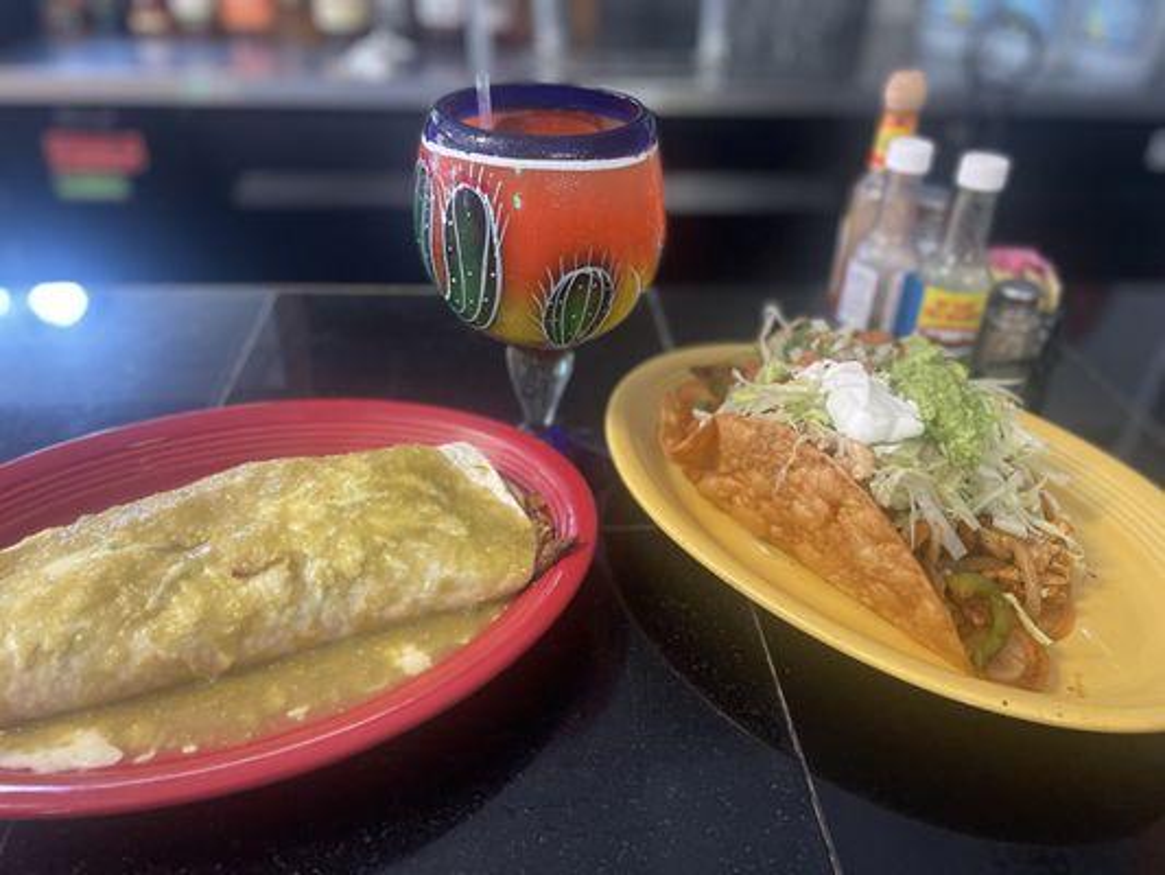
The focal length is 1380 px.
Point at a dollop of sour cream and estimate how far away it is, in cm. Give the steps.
Pixel: (864, 403)
Edges: (809, 366), (916, 436)
Apparent size = √((916 − 809)² + (436 − 366)²) = 128 px
Physical size ≈ 6.0 cm
Depth = focal length × physical size ÷ apparent size = 1380 × 6.0 ÷ 128 = 64.7 cm
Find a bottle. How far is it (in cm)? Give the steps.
Pixel: (875, 169)
Edges: (829, 305), (914, 71)
Apparent size = √((914 − 829)² + (305 − 71)²) = 249 px
Physical size ≈ 14.7 cm
Depth = focal length × physical size ÷ apparent size = 1380 × 14.7 ÷ 249 = 81.5 cm
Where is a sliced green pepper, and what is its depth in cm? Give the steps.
Pixel: (997, 615)
Edges: (971, 572), (993, 657)
Apparent size = √((993 − 971)² + (657 − 572)²) = 88 px
Physical size ≈ 3.7 cm
Depth = focal length × physical size ÷ apparent size = 1380 × 3.7 ÷ 88 = 58.0 cm
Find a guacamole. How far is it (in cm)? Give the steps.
Pixel: (945, 401)
Edges: (903, 342), (982, 458)
Apparent size = √((982 − 903)² + (458 − 342)²) = 140 px
Physical size ≈ 6.6 cm
Depth = focal length × physical size ÷ apparent size = 1380 × 6.6 ÷ 140 = 65.1 cm
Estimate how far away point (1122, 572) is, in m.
0.63
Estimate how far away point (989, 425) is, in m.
0.66
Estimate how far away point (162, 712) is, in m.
0.52
